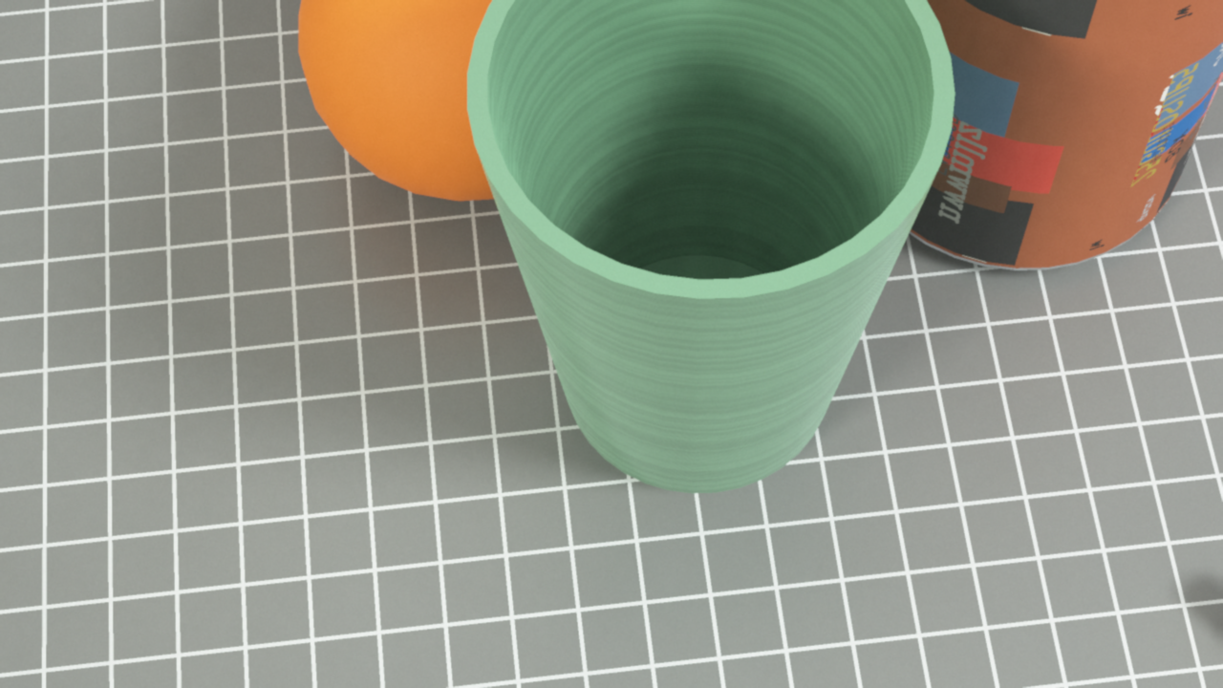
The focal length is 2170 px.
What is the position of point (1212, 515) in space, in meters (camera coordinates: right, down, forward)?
(0.106, 0.030, 0.385)

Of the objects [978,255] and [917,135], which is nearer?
[917,135]

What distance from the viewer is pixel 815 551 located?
38.3 cm

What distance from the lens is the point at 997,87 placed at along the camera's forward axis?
1.158 ft

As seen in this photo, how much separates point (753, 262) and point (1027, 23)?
0.08 metres

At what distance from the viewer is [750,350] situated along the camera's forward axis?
320 mm

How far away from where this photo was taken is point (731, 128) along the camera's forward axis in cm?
37.3

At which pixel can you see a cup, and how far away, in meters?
[703, 195], 0.390 meters

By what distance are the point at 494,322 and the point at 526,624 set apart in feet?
0.20

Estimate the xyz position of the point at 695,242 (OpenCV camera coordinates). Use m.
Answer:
(0.015, -0.019, 0.402)

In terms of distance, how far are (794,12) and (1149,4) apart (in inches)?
2.15

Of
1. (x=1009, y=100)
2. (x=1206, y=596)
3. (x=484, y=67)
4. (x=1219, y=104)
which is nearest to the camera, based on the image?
(x=484, y=67)

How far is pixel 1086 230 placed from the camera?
391mm

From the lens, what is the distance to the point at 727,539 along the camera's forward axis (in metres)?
0.38

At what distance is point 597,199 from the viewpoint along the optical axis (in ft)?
1.24

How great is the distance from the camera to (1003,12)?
336mm

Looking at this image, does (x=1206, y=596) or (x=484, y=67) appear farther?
(x=1206, y=596)

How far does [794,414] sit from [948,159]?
55 mm
